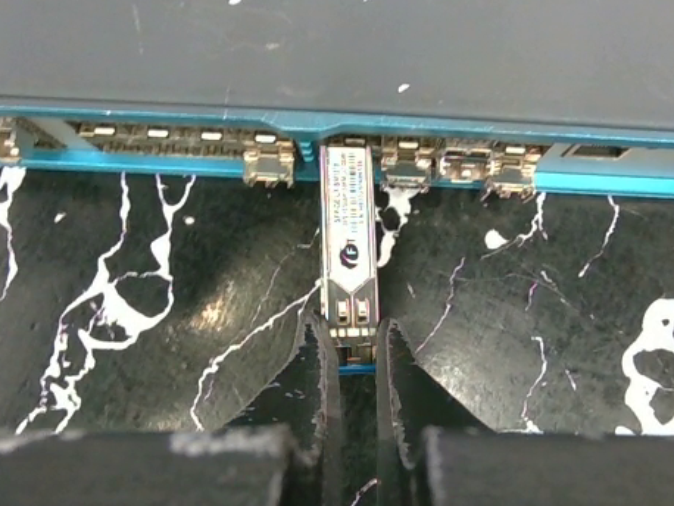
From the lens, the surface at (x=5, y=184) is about 0.180 metres away.
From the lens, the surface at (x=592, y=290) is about 0.168 metres away.
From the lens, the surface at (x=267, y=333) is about 0.170 metres away.
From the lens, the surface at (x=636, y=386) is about 0.163 metres away.
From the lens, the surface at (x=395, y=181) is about 0.158 metres away.
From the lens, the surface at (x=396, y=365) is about 0.107 metres away.
